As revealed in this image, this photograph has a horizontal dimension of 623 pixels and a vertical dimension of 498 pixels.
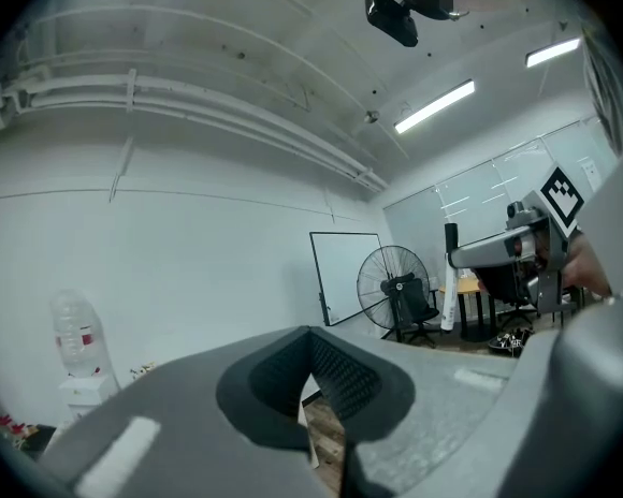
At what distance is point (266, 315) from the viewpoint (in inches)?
51.09

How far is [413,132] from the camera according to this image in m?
2.369

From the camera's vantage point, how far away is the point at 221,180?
4.346ft

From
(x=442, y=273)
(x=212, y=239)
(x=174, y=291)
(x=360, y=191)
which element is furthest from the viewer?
(x=360, y=191)

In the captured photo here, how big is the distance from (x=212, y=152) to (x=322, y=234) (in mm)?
1396

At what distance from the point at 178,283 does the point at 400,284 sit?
1718 millimetres

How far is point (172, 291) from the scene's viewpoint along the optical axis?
88.4 centimetres

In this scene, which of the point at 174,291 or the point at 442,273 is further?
the point at 442,273

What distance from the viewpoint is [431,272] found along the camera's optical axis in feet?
7.590

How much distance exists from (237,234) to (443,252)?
2.857 metres

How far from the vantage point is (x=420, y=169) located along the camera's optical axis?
236.7 cm

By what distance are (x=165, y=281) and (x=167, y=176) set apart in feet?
2.831

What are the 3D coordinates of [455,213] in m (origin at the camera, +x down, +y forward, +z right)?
(-0.546, 2.021, 2.254)

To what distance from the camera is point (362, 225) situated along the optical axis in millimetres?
2713

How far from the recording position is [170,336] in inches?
31.11

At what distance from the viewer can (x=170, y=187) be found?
0.999 meters

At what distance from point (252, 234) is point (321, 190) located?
4.283 feet

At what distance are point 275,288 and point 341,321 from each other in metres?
0.668

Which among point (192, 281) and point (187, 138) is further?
point (187, 138)

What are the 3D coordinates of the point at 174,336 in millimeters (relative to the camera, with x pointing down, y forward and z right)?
(597, 809, -911)

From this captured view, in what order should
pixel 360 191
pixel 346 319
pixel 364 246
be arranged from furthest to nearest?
1. pixel 360 191
2. pixel 364 246
3. pixel 346 319

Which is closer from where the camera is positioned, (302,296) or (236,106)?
(236,106)

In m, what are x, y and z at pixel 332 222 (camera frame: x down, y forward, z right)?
(-0.361, 2.191, 0.288)
